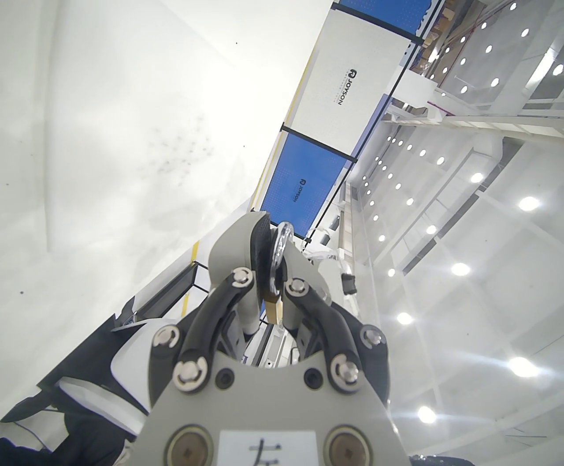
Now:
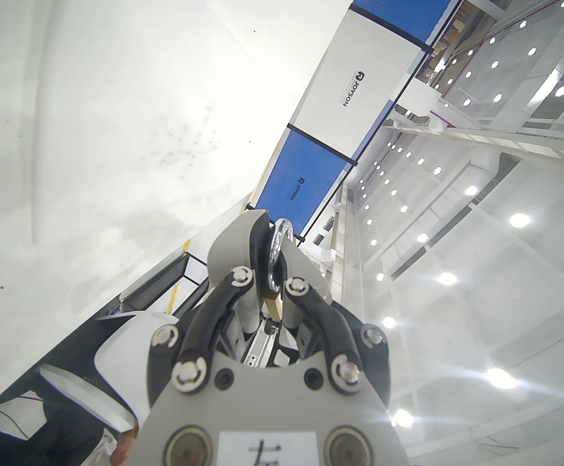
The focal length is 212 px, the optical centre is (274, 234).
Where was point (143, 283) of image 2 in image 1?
[155, 295]
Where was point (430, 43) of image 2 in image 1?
[420, 35]
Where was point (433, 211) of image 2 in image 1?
[440, 201]
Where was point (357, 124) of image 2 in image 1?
[353, 121]
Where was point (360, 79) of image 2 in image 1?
[352, 77]
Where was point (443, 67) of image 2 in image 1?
[437, 56]
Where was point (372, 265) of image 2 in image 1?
[382, 262]
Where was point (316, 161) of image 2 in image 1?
[316, 161]
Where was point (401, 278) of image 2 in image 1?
[413, 272]
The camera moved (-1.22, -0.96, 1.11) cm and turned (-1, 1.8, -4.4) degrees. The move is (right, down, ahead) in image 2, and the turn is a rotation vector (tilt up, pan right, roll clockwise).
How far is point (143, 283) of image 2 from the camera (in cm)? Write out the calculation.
In image 1: (155, 295)
Lens distortion: small
Without the rotation = (155, 295) rotated by (1, -1.8, 4.4) degrees = (142, 282)
Disparity in x = 142 - 143 = -1 px, too small to triangulate
Depth ~ 205.6 cm
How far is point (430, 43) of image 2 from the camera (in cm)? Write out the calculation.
In image 1: (420, 35)
Lens distortion: too large to triangulate
Depth ~ 210.9 cm
